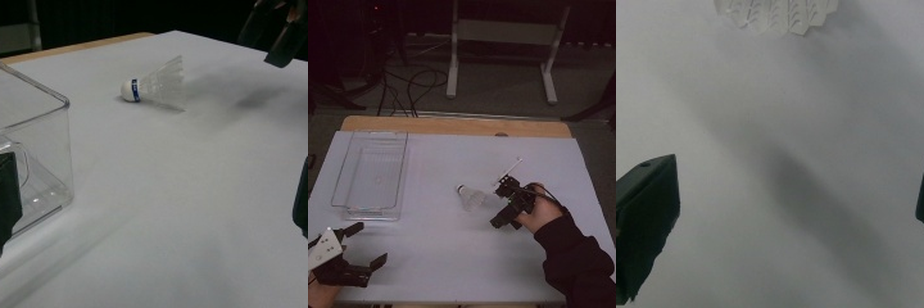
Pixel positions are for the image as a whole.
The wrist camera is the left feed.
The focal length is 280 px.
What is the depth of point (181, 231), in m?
0.192
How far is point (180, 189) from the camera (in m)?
0.227
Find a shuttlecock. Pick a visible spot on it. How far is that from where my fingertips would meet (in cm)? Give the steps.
Where the fingertips would meet: at (154, 172), depth ~ 11.4 cm
Shuttlecock: at (154, 82), depth ~ 34.8 cm
Ahead = object depth - fingertip depth = 34.8 - 11.4 = 23.4 cm
Right of the fingertips ~ 2.0 cm
Down from the fingertips ~ -9.7 cm
Straight-line distance = sqrt(ahead**2 + right**2 + down**2) = sqrt(23.4**2 + 2.0**2 + (-9.7)**2) = 25.4 cm
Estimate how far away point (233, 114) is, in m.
0.341
